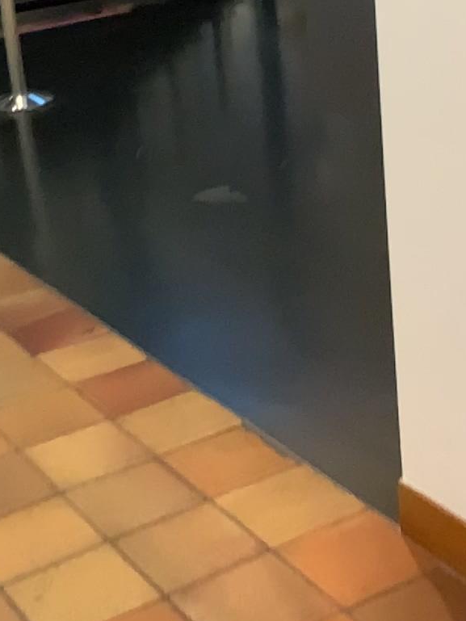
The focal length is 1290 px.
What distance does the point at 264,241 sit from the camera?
4.35m

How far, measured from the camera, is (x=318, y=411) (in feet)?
10.6

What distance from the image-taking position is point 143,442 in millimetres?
3175

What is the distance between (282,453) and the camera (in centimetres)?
306

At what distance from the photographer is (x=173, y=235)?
14.8ft

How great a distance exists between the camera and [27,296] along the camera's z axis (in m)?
4.12
